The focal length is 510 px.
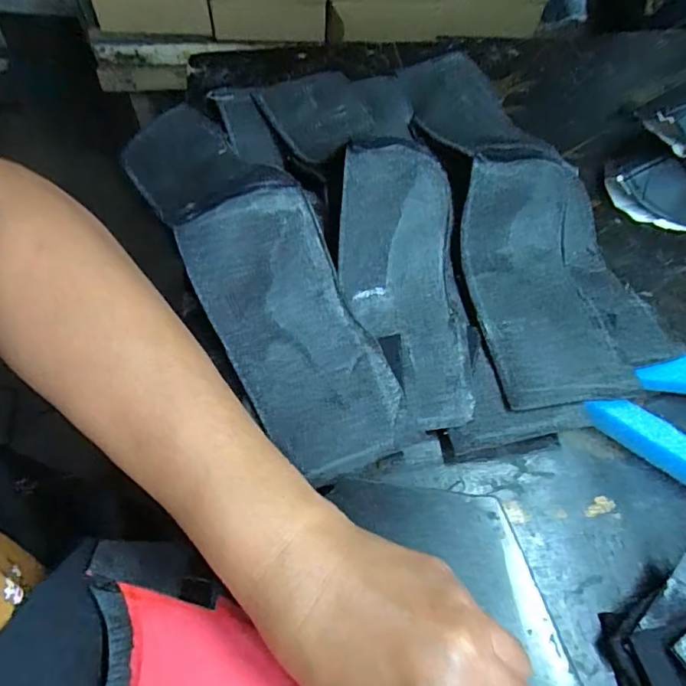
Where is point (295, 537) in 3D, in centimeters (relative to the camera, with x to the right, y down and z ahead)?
(-2.0, 8.1, 21.2)

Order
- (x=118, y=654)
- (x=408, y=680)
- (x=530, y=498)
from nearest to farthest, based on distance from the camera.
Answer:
(x=408, y=680) → (x=118, y=654) → (x=530, y=498)

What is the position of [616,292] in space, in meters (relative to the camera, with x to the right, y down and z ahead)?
(0.207, -0.038, 0.384)

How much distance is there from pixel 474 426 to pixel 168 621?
0.203 meters

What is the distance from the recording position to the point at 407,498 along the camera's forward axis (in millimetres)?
296

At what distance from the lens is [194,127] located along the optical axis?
1.484 ft

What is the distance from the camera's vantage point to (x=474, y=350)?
350 millimetres

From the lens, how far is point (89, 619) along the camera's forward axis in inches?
9.25

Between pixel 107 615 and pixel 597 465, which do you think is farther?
pixel 597 465

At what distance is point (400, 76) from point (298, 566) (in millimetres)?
472

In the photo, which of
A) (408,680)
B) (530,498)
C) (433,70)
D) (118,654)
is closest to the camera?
(408,680)

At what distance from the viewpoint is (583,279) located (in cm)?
38.9

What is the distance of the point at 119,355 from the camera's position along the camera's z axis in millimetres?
223

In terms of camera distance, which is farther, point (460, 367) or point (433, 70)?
point (433, 70)

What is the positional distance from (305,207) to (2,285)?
197 mm

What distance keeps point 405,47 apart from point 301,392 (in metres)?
0.405

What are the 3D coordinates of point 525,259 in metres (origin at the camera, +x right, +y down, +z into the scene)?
(0.141, -0.064, 0.391)

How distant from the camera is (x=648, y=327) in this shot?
1.174 ft

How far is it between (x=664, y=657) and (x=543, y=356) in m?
0.175

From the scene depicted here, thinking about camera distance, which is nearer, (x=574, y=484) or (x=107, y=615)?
(x=107, y=615)

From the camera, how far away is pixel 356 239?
1.157ft

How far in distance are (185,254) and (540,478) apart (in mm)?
273

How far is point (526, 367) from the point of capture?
0.337 meters
